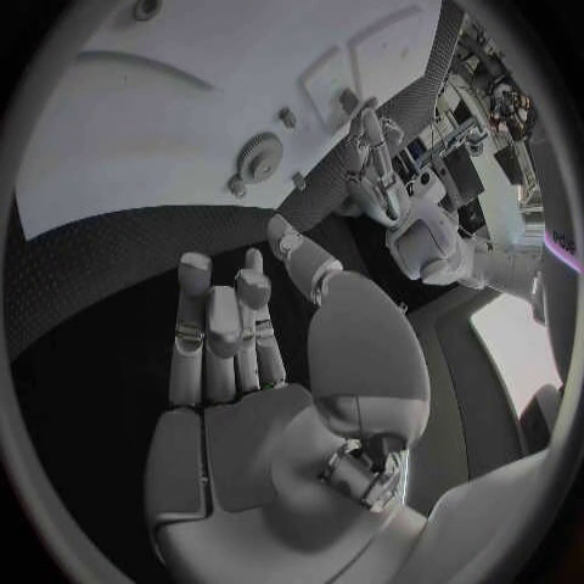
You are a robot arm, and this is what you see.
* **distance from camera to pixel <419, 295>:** 2432 millimetres
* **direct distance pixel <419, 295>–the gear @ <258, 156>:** 3338 millimetres
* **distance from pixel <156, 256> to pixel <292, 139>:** 228 millimetres
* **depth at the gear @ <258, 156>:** 155 millimetres
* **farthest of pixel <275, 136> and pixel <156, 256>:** pixel <156, 256>
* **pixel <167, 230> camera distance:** 171 millimetres
